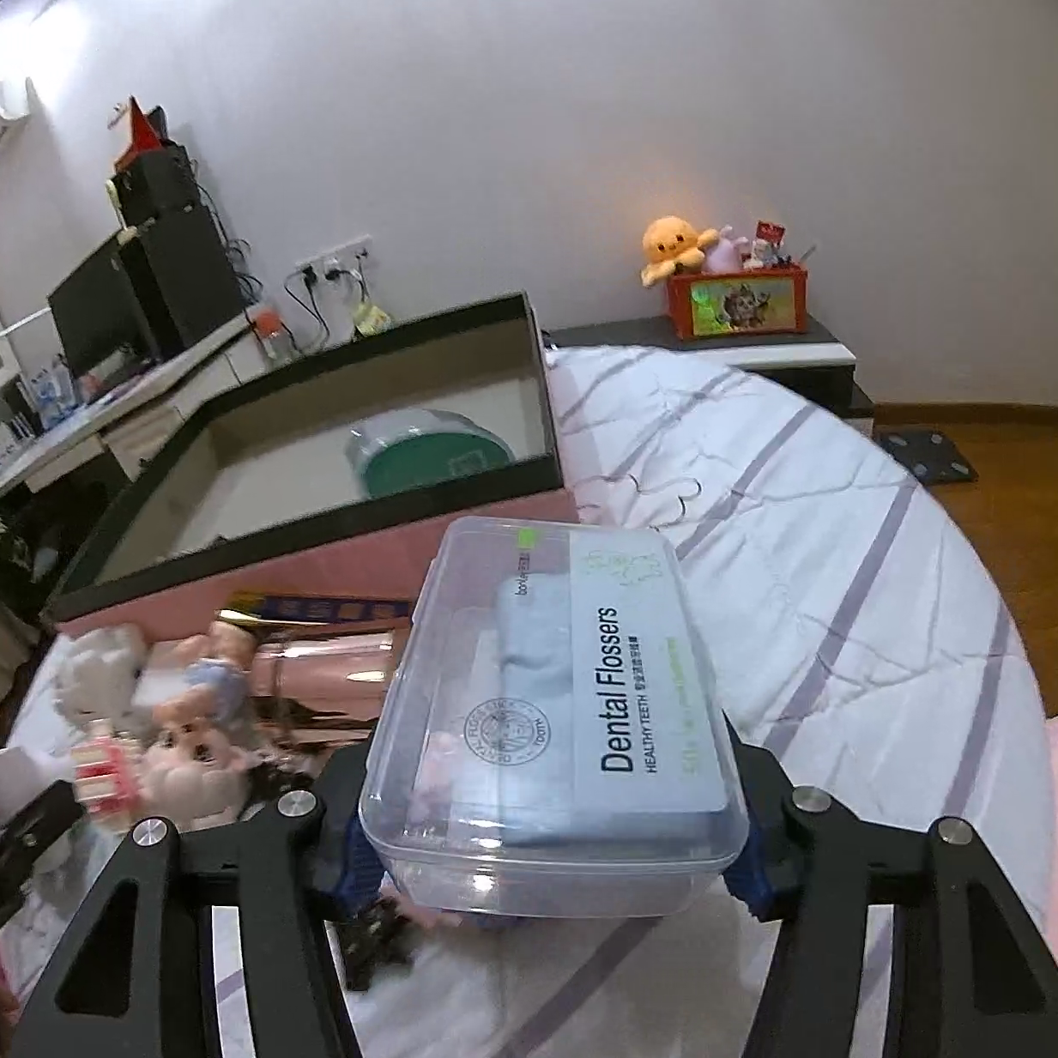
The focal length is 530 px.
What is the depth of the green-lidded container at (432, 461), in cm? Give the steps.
Physical size ≈ 6.0 cm
Edge pixels: (349, 462), (489, 430)
Apparent size = √((489 − 349)² + (462 − 430)²) = 144 px
Depth = focal length × physical size / apparent size = 530 × 6.0 / 144 = 22.1 cm
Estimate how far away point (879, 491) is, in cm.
20.2
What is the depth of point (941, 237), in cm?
97.8
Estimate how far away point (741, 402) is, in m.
0.273
